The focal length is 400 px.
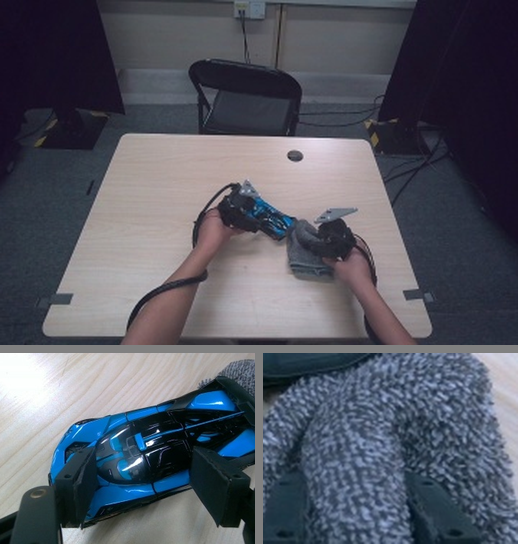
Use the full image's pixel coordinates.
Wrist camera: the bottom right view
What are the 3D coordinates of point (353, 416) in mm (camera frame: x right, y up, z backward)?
(-8, 7, -89)

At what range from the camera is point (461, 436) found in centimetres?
9.1

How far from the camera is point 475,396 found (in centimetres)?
9.3

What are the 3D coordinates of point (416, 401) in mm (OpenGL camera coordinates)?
(5, 10, -90)

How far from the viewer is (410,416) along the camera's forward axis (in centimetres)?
8.9

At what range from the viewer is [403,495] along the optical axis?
8.2cm

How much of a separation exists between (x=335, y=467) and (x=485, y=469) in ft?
0.11

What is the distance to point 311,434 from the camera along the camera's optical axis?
9.2cm

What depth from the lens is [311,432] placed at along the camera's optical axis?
0.09 m

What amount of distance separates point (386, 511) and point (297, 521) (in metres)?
0.02

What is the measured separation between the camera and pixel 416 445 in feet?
0.30

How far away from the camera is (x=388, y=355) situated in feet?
0.34

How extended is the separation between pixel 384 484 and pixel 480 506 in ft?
0.08

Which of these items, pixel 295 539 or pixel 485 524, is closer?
pixel 295 539

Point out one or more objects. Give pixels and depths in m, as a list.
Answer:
- grey terry cloth (370, 418): 0.088 m

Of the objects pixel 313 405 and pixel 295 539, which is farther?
pixel 313 405
